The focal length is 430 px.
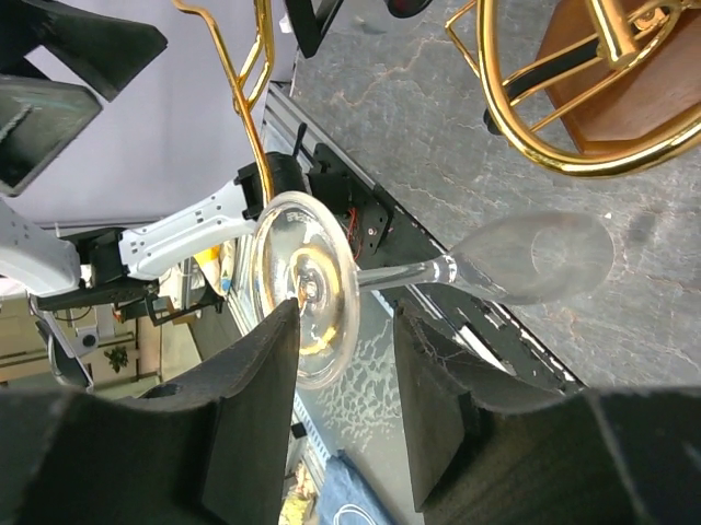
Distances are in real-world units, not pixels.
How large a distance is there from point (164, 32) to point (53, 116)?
497 millimetres

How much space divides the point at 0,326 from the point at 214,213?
426.5 centimetres

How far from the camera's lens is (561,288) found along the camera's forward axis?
36.0 cm

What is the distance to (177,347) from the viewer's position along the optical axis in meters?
4.339

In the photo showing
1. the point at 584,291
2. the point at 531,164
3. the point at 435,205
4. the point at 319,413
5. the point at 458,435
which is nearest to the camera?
the point at 458,435

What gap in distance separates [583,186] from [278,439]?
0.323 meters

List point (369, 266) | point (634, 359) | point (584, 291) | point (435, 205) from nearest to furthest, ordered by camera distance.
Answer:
point (634, 359) → point (584, 291) → point (435, 205) → point (369, 266)

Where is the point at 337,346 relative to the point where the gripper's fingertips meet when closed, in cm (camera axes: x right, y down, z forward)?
(-0.3, 1.2, 0.2)

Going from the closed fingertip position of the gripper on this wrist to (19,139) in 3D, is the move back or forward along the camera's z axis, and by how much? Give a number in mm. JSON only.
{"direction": "forward", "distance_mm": 77}

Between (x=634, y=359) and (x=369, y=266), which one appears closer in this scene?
(x=634, y=359)

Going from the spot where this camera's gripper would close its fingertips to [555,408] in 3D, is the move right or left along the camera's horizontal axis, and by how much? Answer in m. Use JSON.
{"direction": "right", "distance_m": 0.021}

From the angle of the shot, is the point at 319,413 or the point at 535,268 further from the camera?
the point at 319,413

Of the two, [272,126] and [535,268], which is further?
[272,126]

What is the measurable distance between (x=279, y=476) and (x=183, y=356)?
463.5 cm

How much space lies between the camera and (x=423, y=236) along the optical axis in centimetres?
48.8

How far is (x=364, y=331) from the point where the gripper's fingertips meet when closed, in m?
0.463

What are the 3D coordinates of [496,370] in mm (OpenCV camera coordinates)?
(30, 22, 87)

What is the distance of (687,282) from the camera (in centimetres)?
28.5

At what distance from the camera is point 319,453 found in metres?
0.765

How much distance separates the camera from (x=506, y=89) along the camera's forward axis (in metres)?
0.280

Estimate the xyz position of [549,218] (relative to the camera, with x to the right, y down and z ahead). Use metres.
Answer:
(0.168, -0.039, 0.360)

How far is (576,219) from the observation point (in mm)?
341

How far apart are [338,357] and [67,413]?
122mm

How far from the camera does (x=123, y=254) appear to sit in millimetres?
547

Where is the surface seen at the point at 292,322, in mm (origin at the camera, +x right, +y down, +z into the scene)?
(-17, 17, 127)

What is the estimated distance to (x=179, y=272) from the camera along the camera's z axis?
137.9 cm

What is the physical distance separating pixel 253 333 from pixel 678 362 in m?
0.318
